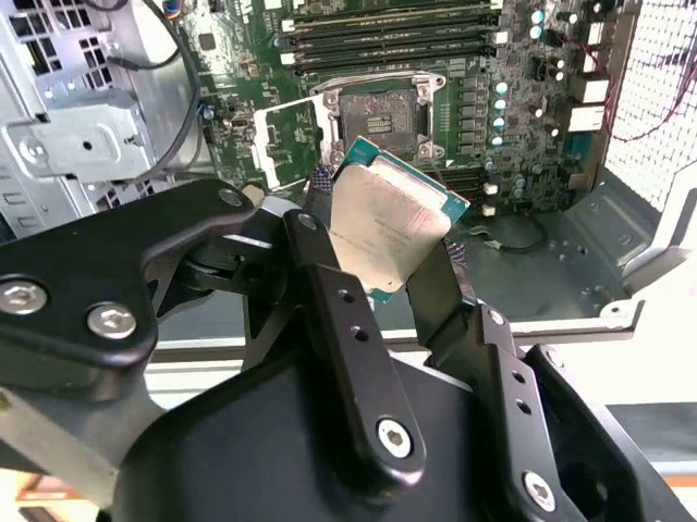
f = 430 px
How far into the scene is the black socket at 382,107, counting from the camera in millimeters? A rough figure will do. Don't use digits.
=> Three hundred thirty-three millimetres.
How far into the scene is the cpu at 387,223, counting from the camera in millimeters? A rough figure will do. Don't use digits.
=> One hundred forty-four millimetres.
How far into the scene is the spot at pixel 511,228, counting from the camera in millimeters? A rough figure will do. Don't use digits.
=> Three hundred sixty-five millimetres.
